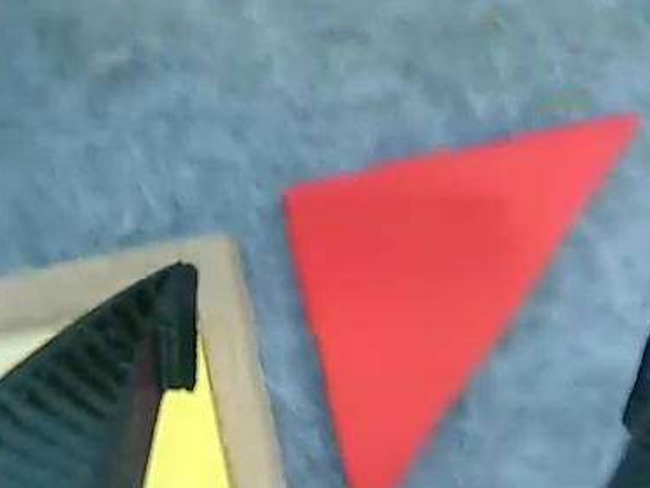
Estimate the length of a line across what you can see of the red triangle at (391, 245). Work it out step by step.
Actual size ~ 5.0 cm
Endpoints: (301, 184), (506, 324)
Apparent size = sqrt((506 - 301)**2 + (324 - 184)**2) = 248 px
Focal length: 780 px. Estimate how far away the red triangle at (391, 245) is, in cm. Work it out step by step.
Distance = focal length * actual size / apparent size = 780 * 5.0 / 248 = 15.7 cm
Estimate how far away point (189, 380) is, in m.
0.113
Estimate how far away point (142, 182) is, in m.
0.178
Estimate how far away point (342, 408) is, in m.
0.165
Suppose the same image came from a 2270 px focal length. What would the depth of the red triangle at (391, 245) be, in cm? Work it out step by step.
Distance = focal length * actual size / apparent size = 2270 * 5.0 / 248 = 45.8 cm
